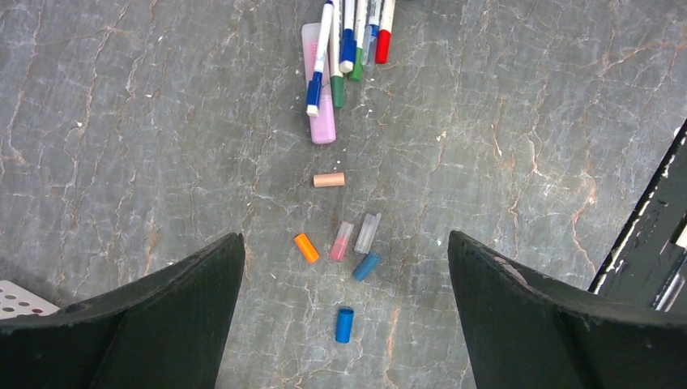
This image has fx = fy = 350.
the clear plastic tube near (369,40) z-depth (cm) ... 34
